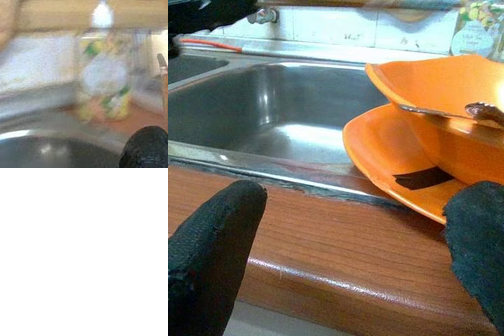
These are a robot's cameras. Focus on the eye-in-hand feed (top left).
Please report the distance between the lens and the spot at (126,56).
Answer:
452 mm
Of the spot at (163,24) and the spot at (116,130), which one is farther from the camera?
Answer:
the spot at (163,24)
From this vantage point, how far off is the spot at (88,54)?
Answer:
437 mm
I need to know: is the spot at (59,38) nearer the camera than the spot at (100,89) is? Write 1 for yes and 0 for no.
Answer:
0
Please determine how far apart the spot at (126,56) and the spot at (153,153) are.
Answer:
385 mm
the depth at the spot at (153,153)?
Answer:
73 mm
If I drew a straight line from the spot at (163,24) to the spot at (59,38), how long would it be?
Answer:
285 mm
